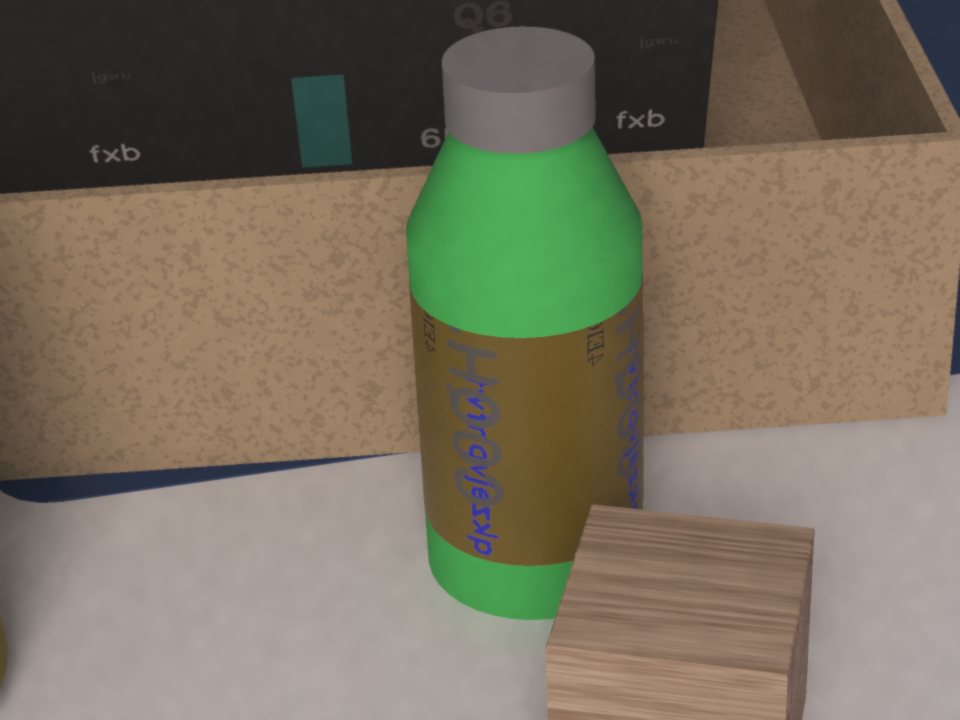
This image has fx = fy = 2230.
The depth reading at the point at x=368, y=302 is 51.3 cm.
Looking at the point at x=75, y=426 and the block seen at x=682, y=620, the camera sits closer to the block seen at x=682, y=620.
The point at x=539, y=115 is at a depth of 42.8 cm.
